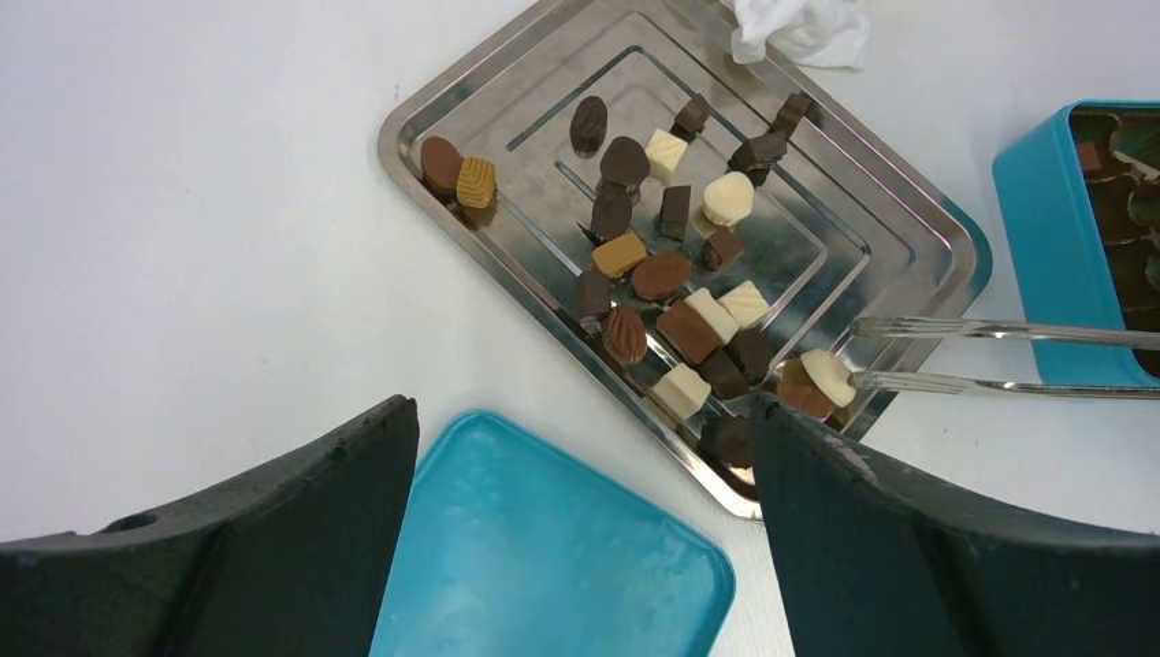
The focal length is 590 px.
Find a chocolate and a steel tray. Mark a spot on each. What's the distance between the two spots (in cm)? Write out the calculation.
Chocolate: at (590, 119), depth ≈ 38.2 cm
Steel tray: at (863, 247), depth ≈ 39.2 cm
Offset in the image plane ≈ 19.9 cm
Depth offset = 39.2 − 38.2 = 1.0 cm
Distance = √(offset in the image plane² + depth offset²) = √(19.9² + 1.0²) = 19.9 cm
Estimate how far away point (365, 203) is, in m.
0.371
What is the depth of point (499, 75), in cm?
40.1
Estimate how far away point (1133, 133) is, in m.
0.384
